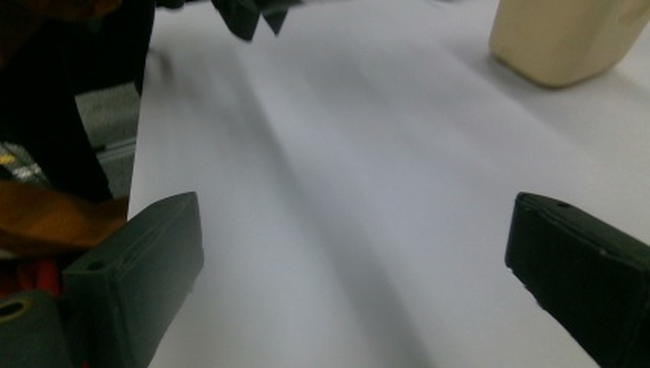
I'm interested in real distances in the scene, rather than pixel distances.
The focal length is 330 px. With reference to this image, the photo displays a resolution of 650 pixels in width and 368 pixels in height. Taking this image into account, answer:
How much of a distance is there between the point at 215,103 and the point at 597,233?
282mm

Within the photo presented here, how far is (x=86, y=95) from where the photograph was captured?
5.109 ft

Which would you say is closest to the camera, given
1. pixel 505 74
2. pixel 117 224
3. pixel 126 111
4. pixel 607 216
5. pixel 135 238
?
pixel 135 238

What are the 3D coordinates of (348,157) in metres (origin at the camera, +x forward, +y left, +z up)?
(0.234, -0.017, 0.018)

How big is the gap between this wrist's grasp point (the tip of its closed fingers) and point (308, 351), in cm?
8.4

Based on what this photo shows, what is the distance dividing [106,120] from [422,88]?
1533 millimetres

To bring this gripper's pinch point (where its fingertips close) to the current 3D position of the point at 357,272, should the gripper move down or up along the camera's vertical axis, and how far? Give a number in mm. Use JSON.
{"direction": "down", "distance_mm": 41}

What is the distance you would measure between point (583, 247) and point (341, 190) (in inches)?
5.99

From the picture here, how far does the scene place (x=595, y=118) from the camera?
236 millimetres

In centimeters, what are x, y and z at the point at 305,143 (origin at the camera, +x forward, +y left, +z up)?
(24.7, 1.4, 3.0)

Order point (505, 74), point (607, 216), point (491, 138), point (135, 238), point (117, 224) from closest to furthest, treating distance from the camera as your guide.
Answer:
1. point (135, 238)
2. point (607, 216)
3. point (491, 138)
4. point (505, 74)
5. point (117, 224)

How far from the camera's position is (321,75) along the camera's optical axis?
305mm

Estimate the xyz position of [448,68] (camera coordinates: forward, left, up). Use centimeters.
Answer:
(29.5, -11.0, 10.2)

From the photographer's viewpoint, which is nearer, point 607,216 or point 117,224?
point 607,216

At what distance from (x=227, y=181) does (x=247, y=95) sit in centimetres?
10.1

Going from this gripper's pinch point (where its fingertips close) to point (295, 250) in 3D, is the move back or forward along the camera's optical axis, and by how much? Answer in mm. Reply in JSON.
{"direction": "forward", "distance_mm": 77}

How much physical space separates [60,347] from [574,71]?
0.318 metres

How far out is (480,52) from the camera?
30.6cm

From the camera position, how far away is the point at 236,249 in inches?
7.60

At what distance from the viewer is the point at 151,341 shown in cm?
6.8

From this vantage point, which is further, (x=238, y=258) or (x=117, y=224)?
(x=117, y=224)

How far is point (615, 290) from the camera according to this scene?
2.46 inches

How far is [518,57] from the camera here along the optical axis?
266mm

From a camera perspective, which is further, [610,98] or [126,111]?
[126,111]

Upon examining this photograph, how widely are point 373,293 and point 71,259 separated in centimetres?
24.7

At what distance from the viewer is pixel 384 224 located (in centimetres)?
19.5

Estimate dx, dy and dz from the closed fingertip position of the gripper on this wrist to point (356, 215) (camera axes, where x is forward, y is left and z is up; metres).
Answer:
(0.089, -0.010, -0.013)
